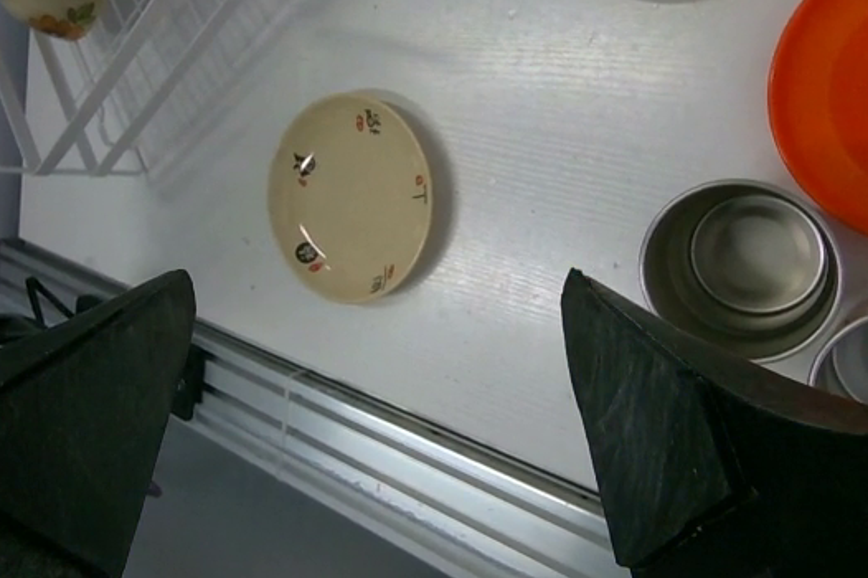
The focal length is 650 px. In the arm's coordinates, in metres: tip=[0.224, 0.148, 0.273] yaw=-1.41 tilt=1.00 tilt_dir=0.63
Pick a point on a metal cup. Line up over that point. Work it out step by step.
Metal cup: at (740, 263)
Where the gripper would land: (664, 230)
Error right in the image: about 0.039 m
Error up in the image: about -0.015 m
Image right, in the arm's axes = (cos(yaw), sin(yaw)) = (cos(-1.41), sin(-1.41)) = (0.160, -0.987)
Image up, in the arm's axes = (-sin(yaw), cos(yaw)) = (0.987, 0.160)
Move = error right * image right + error up * image up = 0.039 * (0.160, -0.987) + (-0.015) * (0.987, 0.160) = (-0.009, -0.041) m
Target = tip + move = (0.224, 0.148) + (-0.009, -0.041) = (0.215, 0.107) m
Distance to move = sqrt((-0.009)^2 + (-0.041)^2) = 0.042 m
Already lined up (within 0.02 m)? 0.042 >= 0.02, so no
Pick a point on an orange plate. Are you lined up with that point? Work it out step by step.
Orange plate: at (855, 88)
Where the gripper would land: (664, 230)
Error right in the image: about 0.088 m
Error up in the image: about 0.072 m
Image right, in the arm's axes = (cos(yaw), sin(yaw)) = (cos(-1.41), sin(-1.41)) = (0.160, -0.987)
Image up, in the arm's axes = (-sin(yaw), cos(yaw)) = (0.987, 0.160)
Move = error right * image right + error up * image up = 0.088 * (0.160, -0.987) + 0.072 * (0.987, 0.160) = (0.085, -0.075) m
Target = tip + move = (0.224, 0.148) + (0.085, -0.075) = (0.309, 0.073) m
Distance to move = sqrt(0.085^2 + (-0.075)^2) = 0.113 m
Lined up (within 0.02 m)? 0.113 >= 0.02, so no
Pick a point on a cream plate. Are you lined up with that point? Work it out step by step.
Cream plate: at (349, 195)
Where the gripper would land: (664, 230)
Error right in the image: about -0.222 m
Error up in the image: about 0.019 m
Image right, in the arm's axes = (cos(yaw), sin(yaw)) = (cos(-1.41), sin(-1.41)) = (0.160, -0.987)
Image up, in the arm's axes = (-sin(yaw), cos(yaw)) = (0.987, 0.160)
Move = error right * image right + error up * image up = -0.222 * (0.160, -0.987) + 0.019 * (0.987, 0.160) = (-0.017, 0.222) m
Target = tip + move = (0.224, 0.148) + (-0.017, 0.222) = (0.207, 0.370) m
Distance to move = sqrt((-0.017)^2 + 0.222^2) = 0.223 m
Lined up (within 0.02 m)? 0.223 >= 0.02, so no
